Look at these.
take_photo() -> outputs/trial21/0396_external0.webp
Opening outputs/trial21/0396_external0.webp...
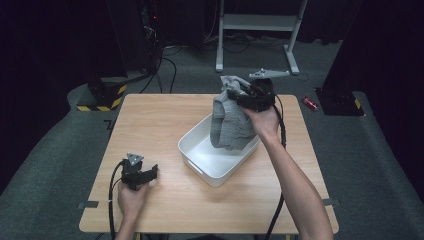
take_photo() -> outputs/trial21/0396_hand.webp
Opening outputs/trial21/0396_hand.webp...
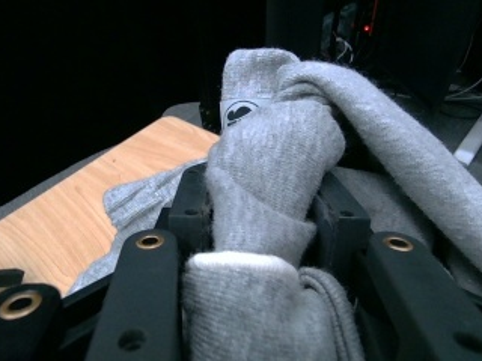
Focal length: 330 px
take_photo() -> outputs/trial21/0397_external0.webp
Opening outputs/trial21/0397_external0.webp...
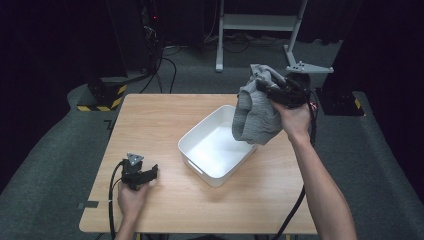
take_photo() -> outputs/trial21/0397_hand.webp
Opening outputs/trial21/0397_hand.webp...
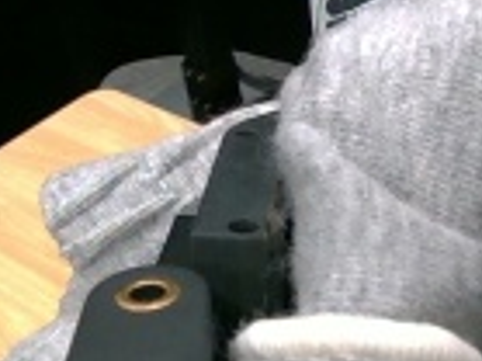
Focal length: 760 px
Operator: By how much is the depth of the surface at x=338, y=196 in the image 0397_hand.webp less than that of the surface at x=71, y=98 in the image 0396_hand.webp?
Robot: 100.7cm
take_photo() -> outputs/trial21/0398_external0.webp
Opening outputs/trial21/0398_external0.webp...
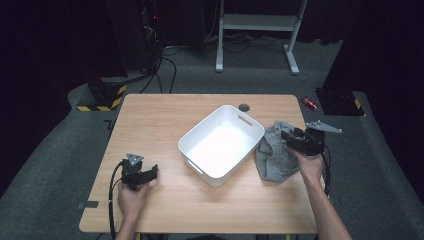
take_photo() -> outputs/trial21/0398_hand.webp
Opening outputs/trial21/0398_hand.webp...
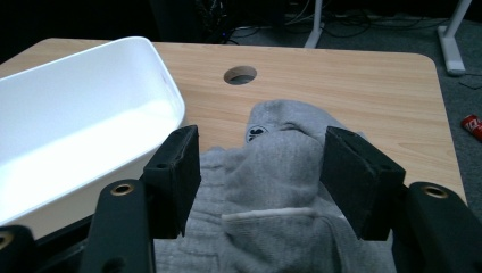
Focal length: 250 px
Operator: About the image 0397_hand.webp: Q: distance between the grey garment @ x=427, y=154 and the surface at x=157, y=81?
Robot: about 171.9cm
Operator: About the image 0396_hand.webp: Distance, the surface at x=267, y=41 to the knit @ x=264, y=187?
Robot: about 146.5cm
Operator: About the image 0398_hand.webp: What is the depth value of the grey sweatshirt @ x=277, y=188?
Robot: about 11.3cm
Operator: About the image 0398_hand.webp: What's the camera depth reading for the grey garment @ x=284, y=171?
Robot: about 12.0cm
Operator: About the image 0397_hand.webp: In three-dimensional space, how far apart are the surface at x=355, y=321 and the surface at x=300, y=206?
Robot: about 1.7cm
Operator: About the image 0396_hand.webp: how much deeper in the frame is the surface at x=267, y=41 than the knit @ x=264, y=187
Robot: about 133.1cm
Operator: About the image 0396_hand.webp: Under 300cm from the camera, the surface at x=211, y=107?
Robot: yes
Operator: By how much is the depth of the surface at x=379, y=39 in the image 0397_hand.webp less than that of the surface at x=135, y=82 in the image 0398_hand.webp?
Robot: 23.6cm
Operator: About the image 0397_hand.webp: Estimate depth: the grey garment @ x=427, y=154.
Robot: about 7.7cm
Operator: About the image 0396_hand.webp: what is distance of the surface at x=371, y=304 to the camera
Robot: about 7.0cm
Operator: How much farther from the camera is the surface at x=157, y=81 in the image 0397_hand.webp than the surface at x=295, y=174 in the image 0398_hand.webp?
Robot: 164.8cm
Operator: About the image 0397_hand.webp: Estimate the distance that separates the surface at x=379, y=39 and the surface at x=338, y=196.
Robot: about 1.9cm
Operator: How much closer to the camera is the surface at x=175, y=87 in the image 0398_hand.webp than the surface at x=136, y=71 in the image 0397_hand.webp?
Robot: 159.0cm
